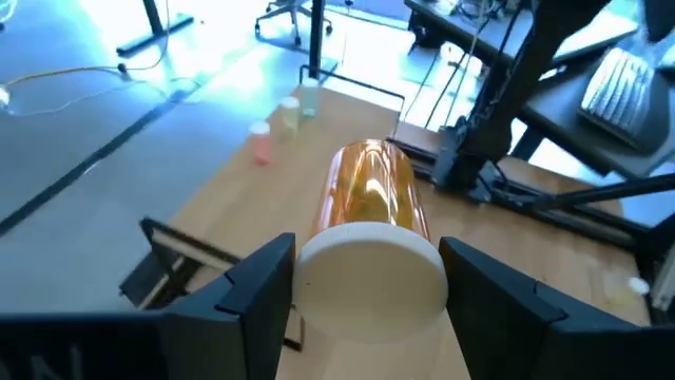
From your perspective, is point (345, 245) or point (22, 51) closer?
point (345, 245)

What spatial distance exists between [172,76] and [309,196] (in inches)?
90.71

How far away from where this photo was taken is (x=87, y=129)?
188.2 centimetres

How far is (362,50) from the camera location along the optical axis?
9.250ft

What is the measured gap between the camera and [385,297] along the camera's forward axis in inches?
3.97

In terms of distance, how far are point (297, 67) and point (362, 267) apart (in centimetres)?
271.5

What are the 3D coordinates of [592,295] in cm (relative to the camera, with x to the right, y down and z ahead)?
(44.2, 17.8, 59.2)

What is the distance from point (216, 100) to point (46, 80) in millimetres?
1062

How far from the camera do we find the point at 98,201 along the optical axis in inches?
61.57

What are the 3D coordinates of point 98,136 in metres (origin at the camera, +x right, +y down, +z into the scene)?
(-1.321, -0.311, 1.848)

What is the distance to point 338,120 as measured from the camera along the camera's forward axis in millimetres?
598

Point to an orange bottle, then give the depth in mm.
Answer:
[371, 195], 111 mm

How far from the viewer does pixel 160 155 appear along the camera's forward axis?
5.950 ft

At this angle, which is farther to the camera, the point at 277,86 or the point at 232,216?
the point at 277,86

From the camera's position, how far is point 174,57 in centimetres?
248.3

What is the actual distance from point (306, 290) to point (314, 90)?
0.506 m

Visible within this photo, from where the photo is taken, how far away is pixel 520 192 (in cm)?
72.6

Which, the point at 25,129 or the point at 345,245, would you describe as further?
the point at 25,129
